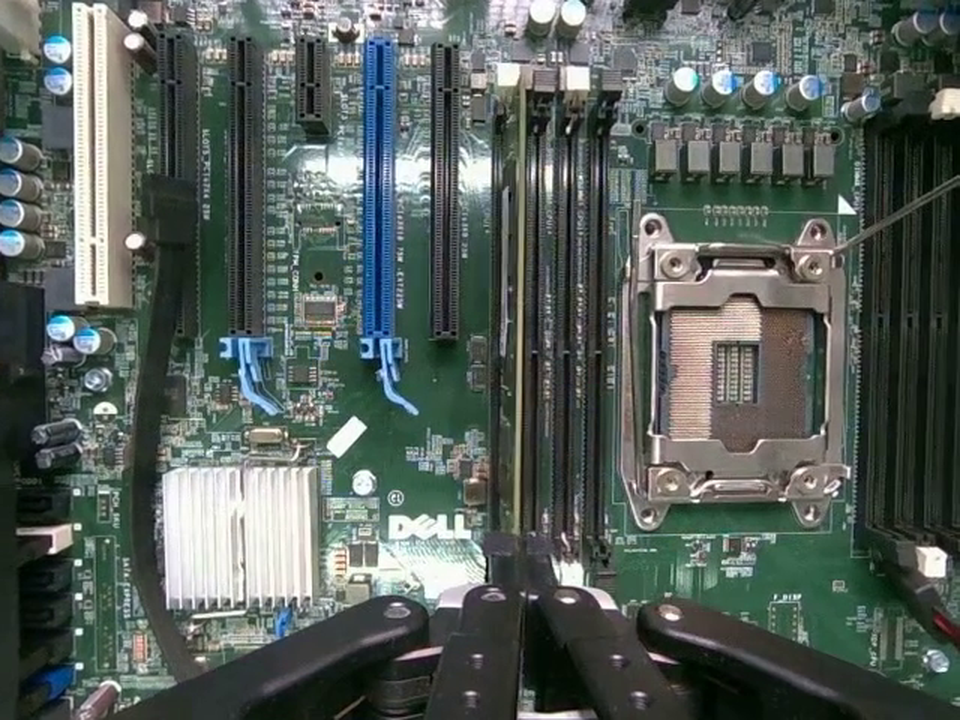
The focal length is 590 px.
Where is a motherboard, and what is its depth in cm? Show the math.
Pixel: (515, 273)
Opposite edges: (44, 352), (924, 352)
Size in the image = 924 - 44 = 880 px
True size ≈ 27.9 cm
Depth = focal length × true size / size in the image = 590 × 27.9 / 880 = 18.7 cm
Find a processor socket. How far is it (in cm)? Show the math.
Pixel: (735, 329)
Opposite edges: (732, 245), (734, 502)
Size in the image = √((734 - 732)² + (502 - 245)²) = 257 px
True size ≈ 8.3 cm
Depth = focal length × true size / size in the image = 590 × 8.3 / 257 = 19.1 cm
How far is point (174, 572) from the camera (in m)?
0.18
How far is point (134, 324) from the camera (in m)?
0.18
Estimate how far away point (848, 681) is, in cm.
8.0
